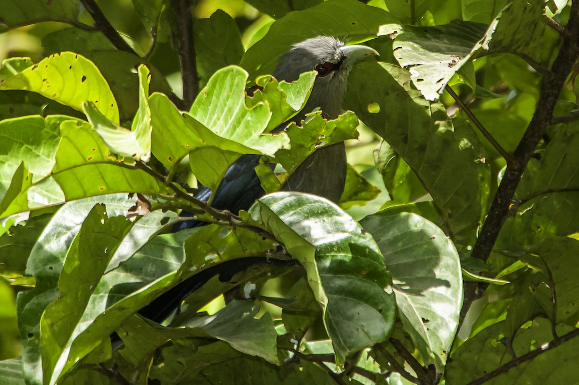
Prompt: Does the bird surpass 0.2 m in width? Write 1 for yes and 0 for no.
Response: 0

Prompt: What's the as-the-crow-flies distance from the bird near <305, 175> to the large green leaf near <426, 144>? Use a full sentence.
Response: Measured in 3D, the distance from the bird near <305, 175> to the large green leaf near <426, 144> is 0.215 m.

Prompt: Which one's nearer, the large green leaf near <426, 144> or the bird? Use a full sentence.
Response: In the comparison between the large green leaf near <426, 144> and the bird, the closer to the camera is the large green leaf.

